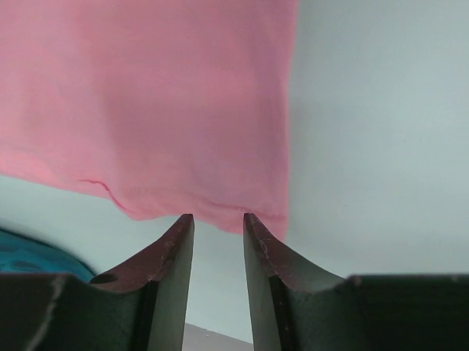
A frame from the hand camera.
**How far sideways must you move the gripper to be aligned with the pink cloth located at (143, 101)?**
Left by 36 mm

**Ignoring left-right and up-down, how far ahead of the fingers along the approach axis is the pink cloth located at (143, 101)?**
46 mm

